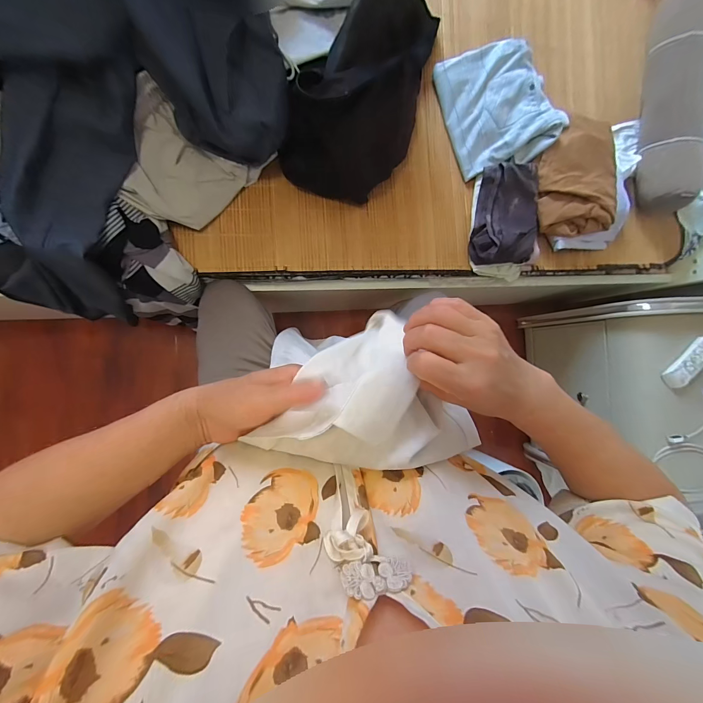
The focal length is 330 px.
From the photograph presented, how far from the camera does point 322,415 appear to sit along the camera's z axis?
0.262m

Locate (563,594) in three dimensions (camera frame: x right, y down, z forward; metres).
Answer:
(0.140, 0.160, 0.219)

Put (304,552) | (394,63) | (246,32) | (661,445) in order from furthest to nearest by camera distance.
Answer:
(661,445)
(394,63)
(246,32)
(304,552)

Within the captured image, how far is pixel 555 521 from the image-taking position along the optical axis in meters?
0.278

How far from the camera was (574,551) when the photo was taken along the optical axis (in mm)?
249

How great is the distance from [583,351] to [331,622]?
0.956 m

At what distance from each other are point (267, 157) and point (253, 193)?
2.97 inches

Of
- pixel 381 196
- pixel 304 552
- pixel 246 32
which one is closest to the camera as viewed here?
pixel 304 552

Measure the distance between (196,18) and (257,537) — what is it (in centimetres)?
64.2

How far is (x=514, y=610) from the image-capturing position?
207 millimetres

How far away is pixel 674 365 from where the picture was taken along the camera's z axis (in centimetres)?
74.4

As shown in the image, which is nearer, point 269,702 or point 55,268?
point 269,702

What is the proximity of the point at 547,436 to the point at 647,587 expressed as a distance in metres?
0.118

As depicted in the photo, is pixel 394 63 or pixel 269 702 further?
pixel 394 63

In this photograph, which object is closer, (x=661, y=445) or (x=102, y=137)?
(x=102, y=137)

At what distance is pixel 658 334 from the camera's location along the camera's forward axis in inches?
29.82

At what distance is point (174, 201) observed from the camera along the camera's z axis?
57.5cm

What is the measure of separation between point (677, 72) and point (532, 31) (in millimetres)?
339

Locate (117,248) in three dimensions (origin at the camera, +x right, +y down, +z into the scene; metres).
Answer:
(-0.388, -0.171, 0.545)

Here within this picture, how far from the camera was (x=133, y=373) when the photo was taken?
942mm

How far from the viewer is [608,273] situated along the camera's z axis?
836 mm

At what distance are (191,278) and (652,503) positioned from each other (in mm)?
707

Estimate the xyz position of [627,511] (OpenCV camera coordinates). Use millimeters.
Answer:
(244, 142, 292)
